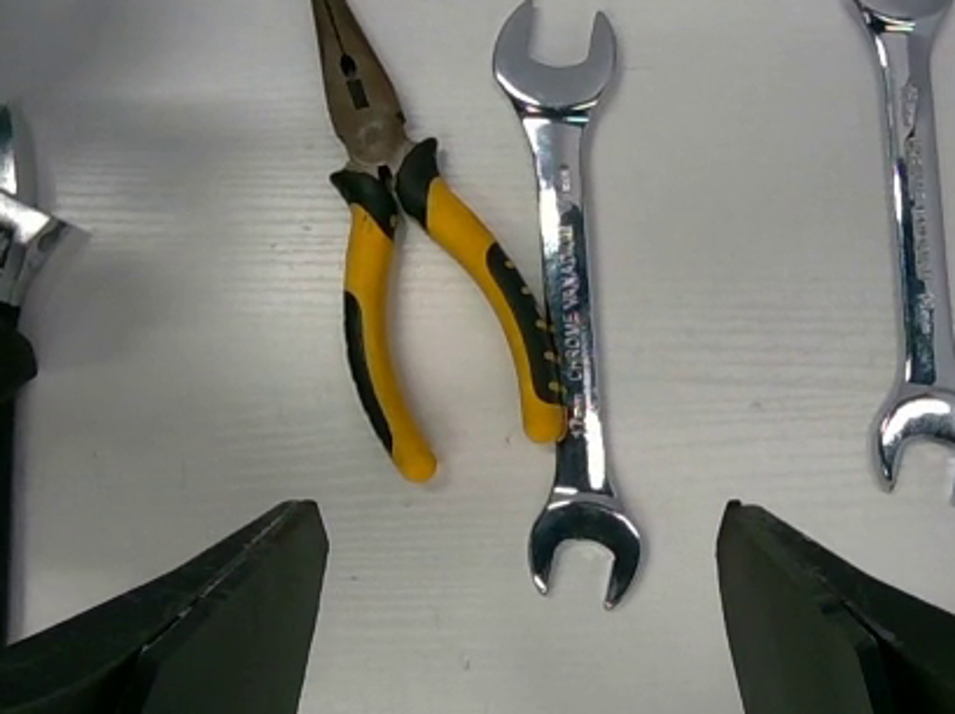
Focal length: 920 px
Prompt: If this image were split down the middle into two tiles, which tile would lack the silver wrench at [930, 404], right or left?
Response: left

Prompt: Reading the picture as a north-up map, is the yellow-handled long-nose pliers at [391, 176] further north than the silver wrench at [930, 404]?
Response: yes

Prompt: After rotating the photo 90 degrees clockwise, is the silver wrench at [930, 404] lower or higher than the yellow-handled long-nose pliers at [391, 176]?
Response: lower

